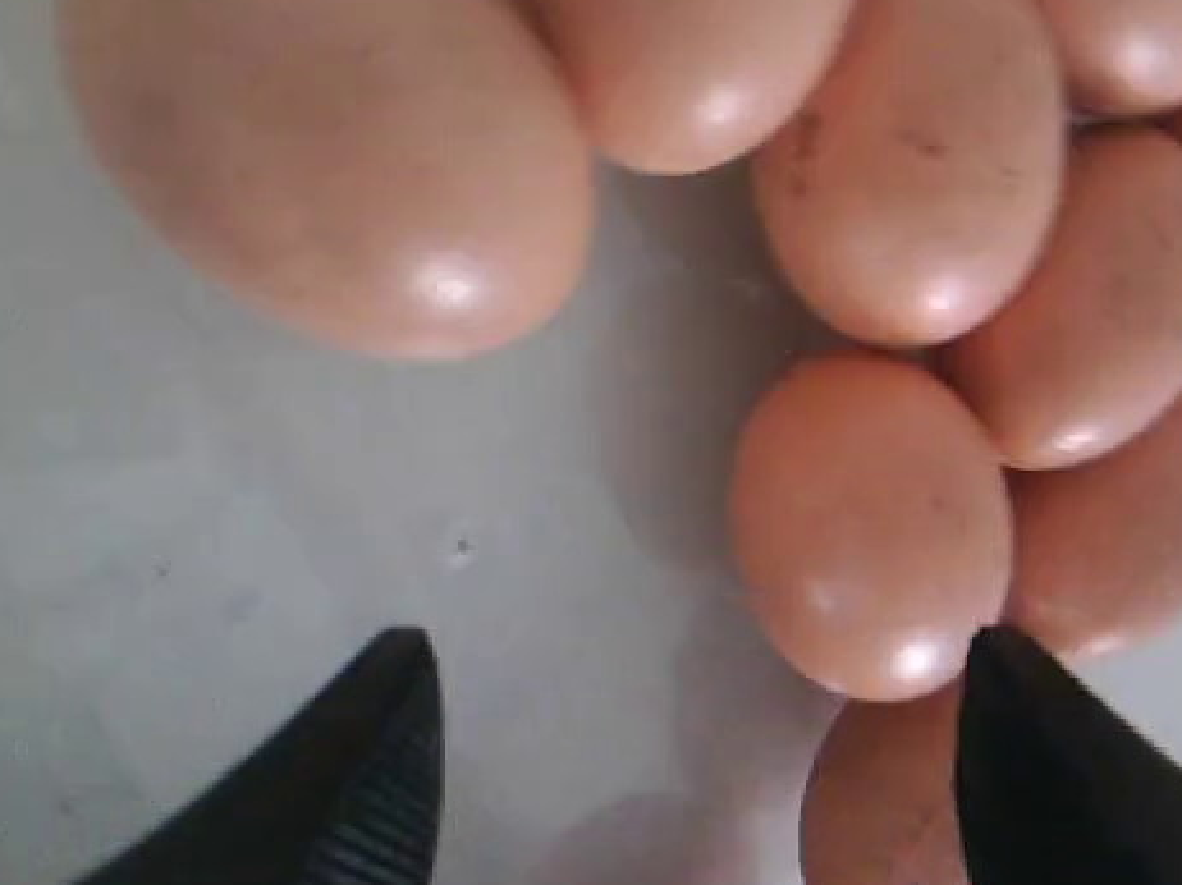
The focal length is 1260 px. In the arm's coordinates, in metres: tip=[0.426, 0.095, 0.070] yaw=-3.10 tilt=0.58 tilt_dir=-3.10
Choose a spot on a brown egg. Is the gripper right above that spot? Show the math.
Brown egg: at (909, 190)
Spot straight below the gripper: (417, 443)
Error right in the image ≈ 0.053 m
Error up in the image ≈ 0.039 m
Image right, in the arm's axes = (cos(yaw), sin(yaw)) = (cos(-3.10), sin(-3.10)) = (-0.999, -0.042)
Image up, in the arm's axes = (-sin(yaw), cos(yaw)) = (0.042, -0.999)
Move = error right × image right + error up × image up = 0.053 × (-0.999, -0.042) + 0.039 × (0.042, -0.999) = (-0.051, -0.041) m
New position = tip + move = (0.426, 0.095) + (-0.051, -0.041) = (0.375, 0.054) m
Distance to move = √((-0.051)² + (-0.041)²) = 0.065 m
Lined up (within 0.02 m)? 0.065 ≥ 0.02, so no
